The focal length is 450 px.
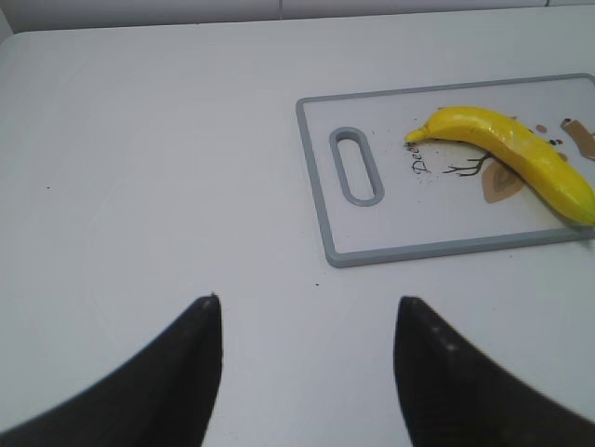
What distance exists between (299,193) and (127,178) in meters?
0.17

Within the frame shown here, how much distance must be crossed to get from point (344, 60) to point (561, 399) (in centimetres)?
43.4

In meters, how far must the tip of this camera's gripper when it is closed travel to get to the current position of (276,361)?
0.24

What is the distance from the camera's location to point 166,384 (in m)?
0.08

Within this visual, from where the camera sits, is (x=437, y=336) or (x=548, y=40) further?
(x=548, y=40)

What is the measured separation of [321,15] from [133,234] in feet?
1.46

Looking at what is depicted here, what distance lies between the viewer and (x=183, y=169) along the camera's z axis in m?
0.47

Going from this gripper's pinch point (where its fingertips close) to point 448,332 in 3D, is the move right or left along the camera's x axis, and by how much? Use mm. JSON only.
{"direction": "right", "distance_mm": 29}

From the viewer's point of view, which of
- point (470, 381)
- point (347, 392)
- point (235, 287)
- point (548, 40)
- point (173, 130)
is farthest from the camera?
point (548, 40)

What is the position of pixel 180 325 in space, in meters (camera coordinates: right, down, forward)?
(-0.026, 0.025, 0.098)

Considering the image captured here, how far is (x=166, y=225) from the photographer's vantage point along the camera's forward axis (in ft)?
1.38

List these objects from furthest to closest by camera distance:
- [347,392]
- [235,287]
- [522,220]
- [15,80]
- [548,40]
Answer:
[548,40], [15,80], [522,220], [235,287], [347,392]

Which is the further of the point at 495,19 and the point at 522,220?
the point at 495,19

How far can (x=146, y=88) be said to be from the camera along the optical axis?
0.55 meters

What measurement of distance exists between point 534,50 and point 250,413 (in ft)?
1.83

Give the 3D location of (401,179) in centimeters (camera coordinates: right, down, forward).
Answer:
(9.9, -3.0, 44.9)

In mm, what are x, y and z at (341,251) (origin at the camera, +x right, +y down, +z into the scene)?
(36, 36, 395)

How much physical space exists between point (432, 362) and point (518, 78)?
0.54 m

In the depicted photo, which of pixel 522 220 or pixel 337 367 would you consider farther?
pixel 522 220

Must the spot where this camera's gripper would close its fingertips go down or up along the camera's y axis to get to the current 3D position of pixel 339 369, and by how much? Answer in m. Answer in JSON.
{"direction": "down", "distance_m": 0.085}

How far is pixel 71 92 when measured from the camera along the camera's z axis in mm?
544

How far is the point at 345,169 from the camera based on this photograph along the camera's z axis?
0.46m

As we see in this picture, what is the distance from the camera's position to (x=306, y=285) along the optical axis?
0.38 meters

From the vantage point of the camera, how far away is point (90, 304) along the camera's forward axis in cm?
37.1

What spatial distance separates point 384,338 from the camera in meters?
0.35

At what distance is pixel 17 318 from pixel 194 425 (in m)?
0.34

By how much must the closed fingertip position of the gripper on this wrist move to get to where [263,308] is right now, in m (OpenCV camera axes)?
(-0.032, 0.047, 0.248)
